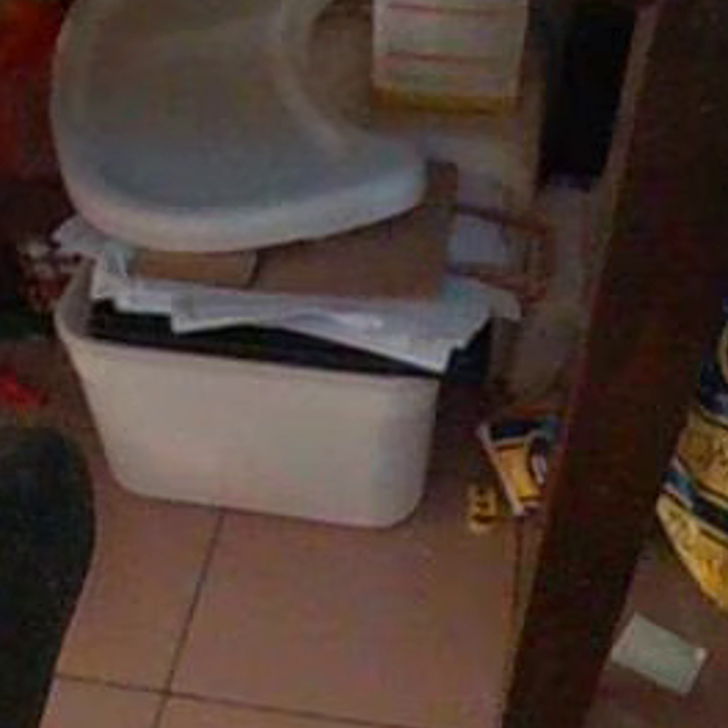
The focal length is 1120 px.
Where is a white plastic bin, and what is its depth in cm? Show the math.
Location: (310, 442)
Opposite edges: (78, 372), (424, 478)
Size in the image = sqrt((424 - 78)^2 + (478 - 372)^2) = 362 px
True size: about 29.4 cm
Distance from the camera = focal length * true size / size in the image = 1120 * 29.4 / 362 = 91.0 cm
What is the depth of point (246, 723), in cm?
86.7
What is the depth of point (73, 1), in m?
0.919
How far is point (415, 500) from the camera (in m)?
0.971
